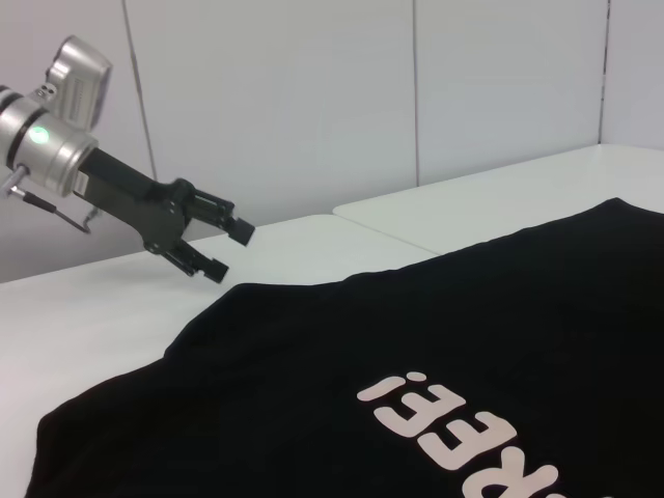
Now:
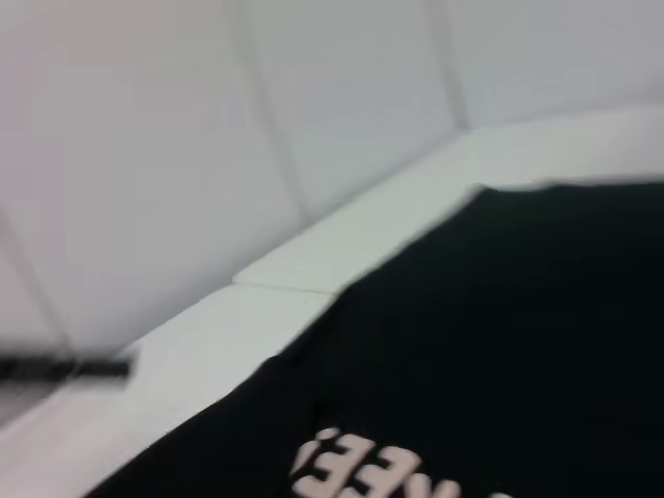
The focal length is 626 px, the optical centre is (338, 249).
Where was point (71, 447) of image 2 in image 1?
[148, 312]
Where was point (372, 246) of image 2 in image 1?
[484, 219]
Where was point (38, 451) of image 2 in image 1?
[116, 306]
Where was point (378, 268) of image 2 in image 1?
[488, 240]
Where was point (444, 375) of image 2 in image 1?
[552, 360]
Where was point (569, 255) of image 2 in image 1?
out of view
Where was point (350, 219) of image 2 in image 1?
[461, 188]
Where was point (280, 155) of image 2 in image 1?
[414, 102]
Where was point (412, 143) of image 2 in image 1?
[546, 133]
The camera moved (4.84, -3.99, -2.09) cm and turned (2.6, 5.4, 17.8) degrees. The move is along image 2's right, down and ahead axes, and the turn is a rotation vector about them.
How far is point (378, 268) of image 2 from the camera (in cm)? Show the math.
In image 1: (488, 240)
Lens distortion: small
Without the rotation = (488, 240) rotated by (-2.6, -5.4, -17.8) degrees = (422, 232)
Shift in x = 422 - 378 = 44 px
Pixels from centre = 422 - 338 = 84 px
Depth = (focal length * move right - pixels from centre * move ahead) / shift = (626 * 4.84 - 84 * (-2.09)) / 44 = (3029.84 - (-175.56)) / 44 = 3205.4 / 44 = 72.9 cm
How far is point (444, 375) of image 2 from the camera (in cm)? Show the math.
In image 1: (552, 360)
Lens distortion: small
Without the rotation = (552, 360) rotated by (-2.6, -5.4, -17.8) degrees = (517, 325)
Shift in x = 517 - 444 = 73 px
Pixels from centre = 517 - 338 = 179 px
Depth = (focal length * move right - pixels from centre * move ahead) / shift = (626 * 4.84 - 179 * (-2.09)) / 73 = (3029.84 - (-374.11)) / 73 = 3403.95 / 73 = 46.6 cm
